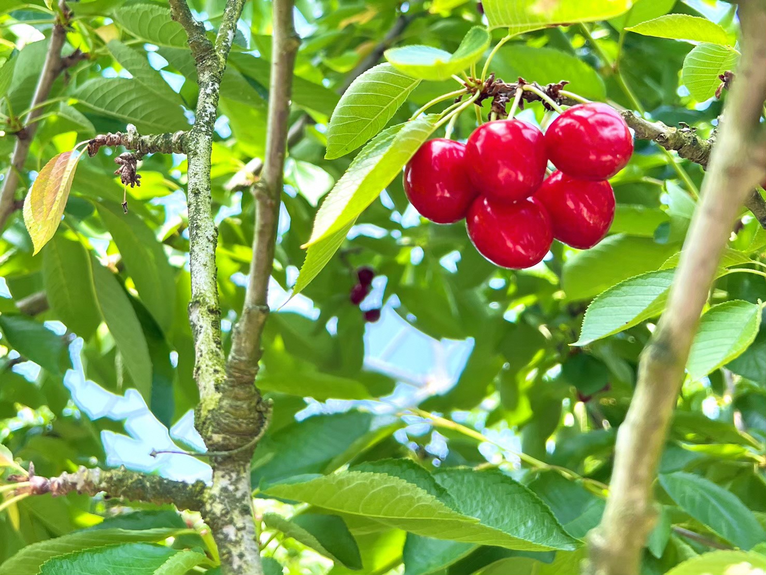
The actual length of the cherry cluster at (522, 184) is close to 0.060 m.
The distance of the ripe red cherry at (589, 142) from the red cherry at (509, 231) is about 0.034 m.
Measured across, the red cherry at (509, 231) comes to 0.024 m.
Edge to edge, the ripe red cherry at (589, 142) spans 0.022 m.
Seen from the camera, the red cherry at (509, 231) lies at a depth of 0.315 m.
